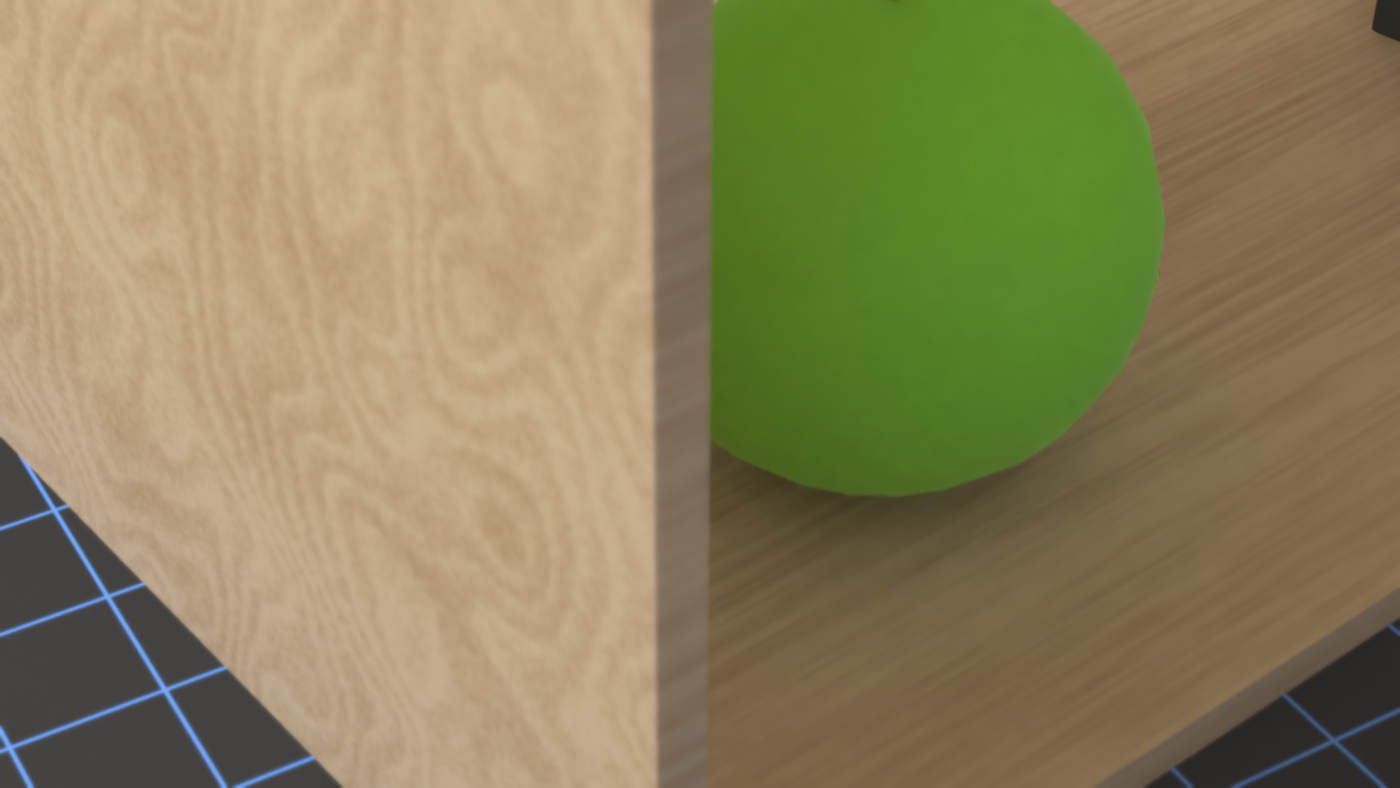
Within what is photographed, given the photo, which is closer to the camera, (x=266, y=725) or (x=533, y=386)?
(x=533, y=386)

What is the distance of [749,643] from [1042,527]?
0.048m

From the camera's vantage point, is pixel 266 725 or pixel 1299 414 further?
pixel 1299 414

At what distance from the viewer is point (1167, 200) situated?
1.462 ft

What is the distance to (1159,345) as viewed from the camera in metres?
0.414

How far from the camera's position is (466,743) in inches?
12.26

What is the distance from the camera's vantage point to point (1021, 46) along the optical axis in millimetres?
351

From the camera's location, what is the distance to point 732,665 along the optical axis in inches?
14.08

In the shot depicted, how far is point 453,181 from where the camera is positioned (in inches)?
10.23

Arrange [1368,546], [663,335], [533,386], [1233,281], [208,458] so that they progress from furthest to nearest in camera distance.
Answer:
[1233,281] → [1368,546] → [208,458] → [533,386] → [663,335]

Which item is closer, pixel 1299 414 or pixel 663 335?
pixel 663 335

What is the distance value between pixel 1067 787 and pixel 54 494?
155 mm

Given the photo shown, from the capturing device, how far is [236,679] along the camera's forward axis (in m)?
0.365

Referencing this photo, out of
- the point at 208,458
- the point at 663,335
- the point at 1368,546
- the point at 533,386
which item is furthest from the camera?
the point at 1368,546

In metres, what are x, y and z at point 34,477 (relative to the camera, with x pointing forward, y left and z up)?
(0.398, 0.098, -0.012)

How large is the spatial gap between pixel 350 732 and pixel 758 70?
99 mm

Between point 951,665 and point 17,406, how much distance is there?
142 mm

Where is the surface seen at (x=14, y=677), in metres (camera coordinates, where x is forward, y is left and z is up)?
(0.365, 0.092, -0.038)

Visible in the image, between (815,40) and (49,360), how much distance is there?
0.116 m

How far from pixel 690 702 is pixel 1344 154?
22.6 centimetres

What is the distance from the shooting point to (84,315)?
1.168 feet

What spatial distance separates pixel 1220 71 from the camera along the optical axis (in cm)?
47.8

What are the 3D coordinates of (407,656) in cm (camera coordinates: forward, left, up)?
(31.5, 3.4, -3.1)
